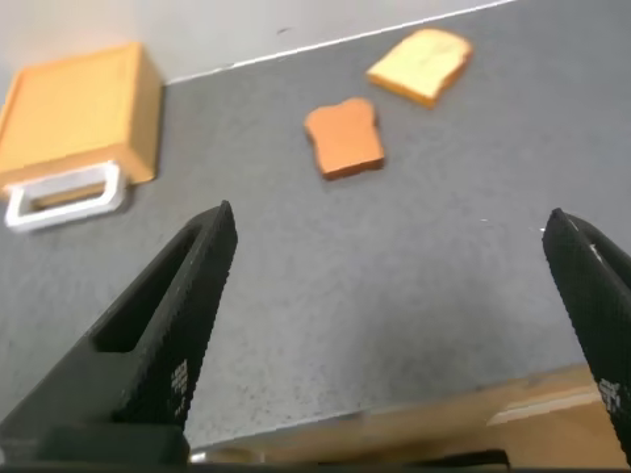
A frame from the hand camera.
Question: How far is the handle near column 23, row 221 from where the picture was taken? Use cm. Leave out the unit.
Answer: 52.7

